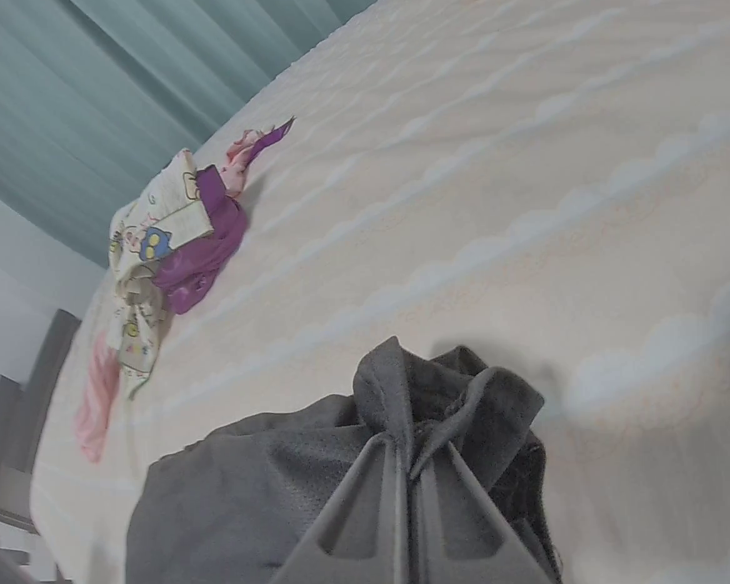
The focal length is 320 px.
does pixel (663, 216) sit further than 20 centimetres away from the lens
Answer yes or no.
no
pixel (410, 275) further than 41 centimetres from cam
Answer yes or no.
no
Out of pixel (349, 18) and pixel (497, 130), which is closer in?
pixel (497, 130)
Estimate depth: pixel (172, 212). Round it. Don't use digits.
thirty-three centimetres
